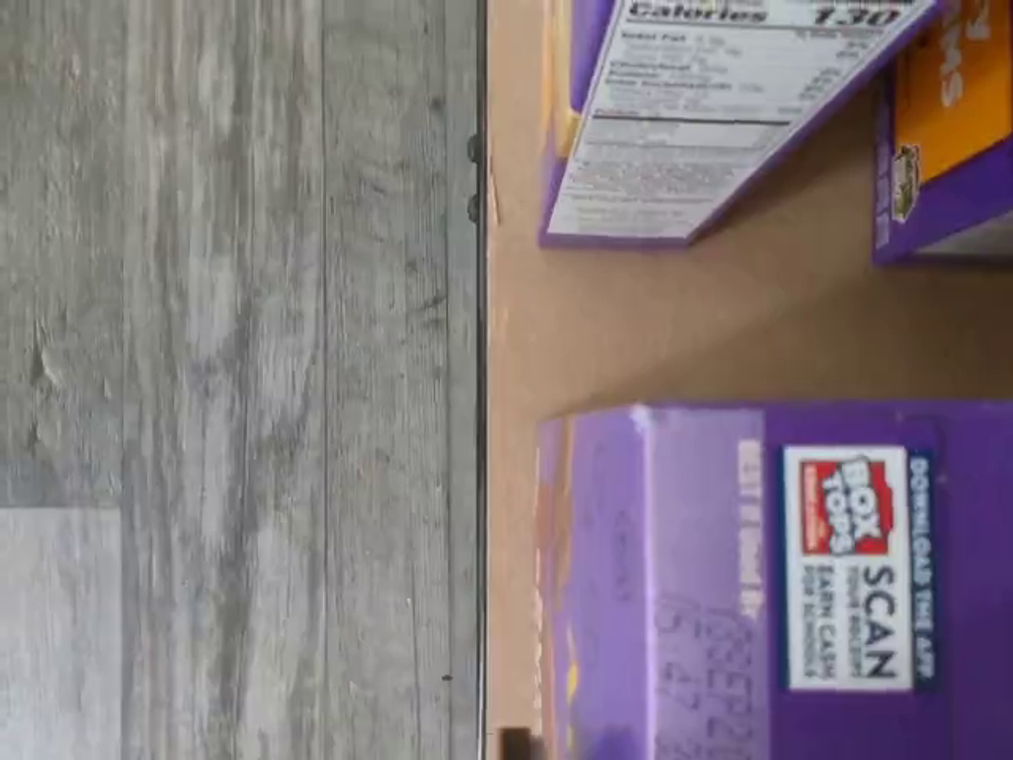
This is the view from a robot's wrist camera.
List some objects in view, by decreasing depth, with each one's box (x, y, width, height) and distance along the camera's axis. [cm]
1. purple and orange box: [875, 0, 138, 263], 25.3 cm
2. purple cereal box: [540, 0, 397, 249], 17.2 cm
3. purple cereal box: [537, 402, 476, 358], 9.8 cm

